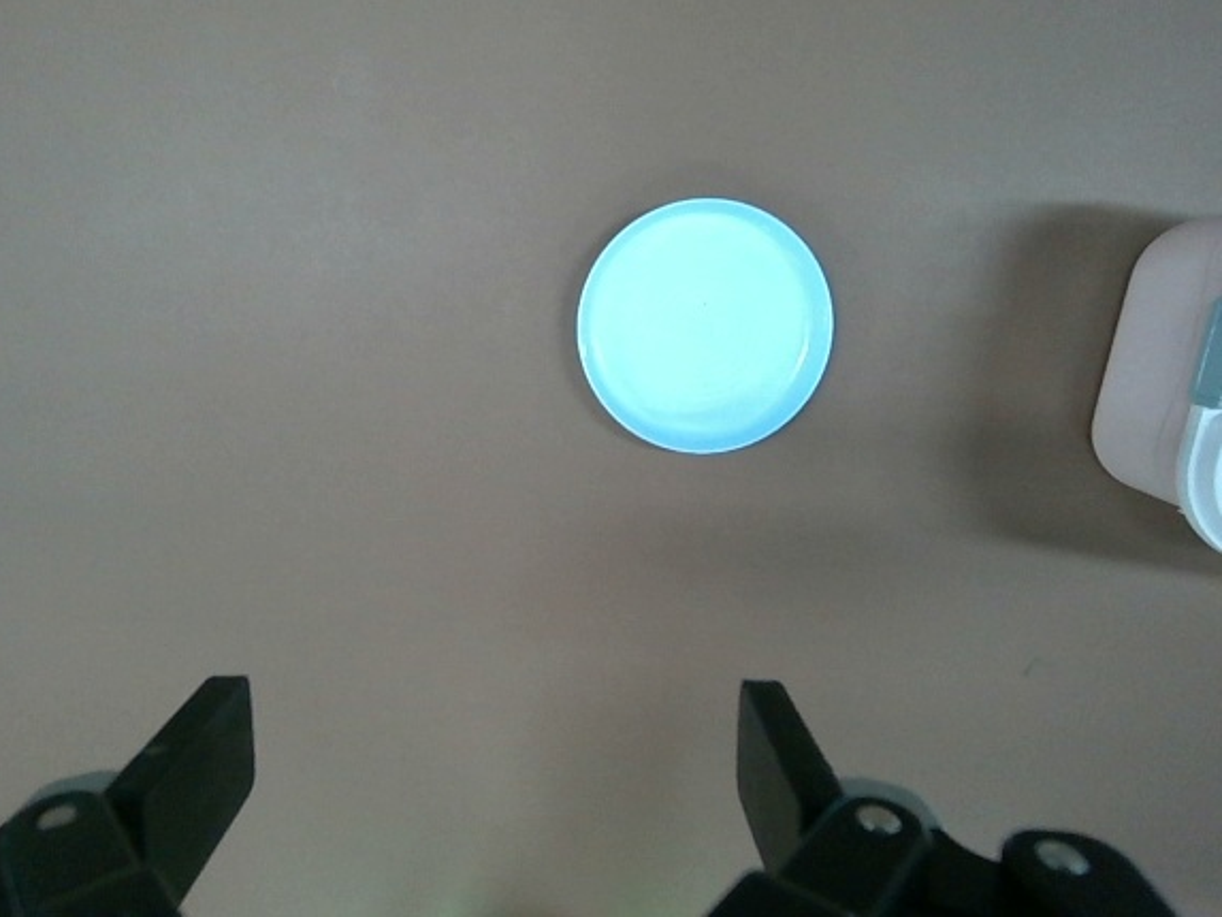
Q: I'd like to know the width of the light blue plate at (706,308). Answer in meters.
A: 0.186
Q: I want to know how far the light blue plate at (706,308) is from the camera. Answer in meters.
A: 0.617
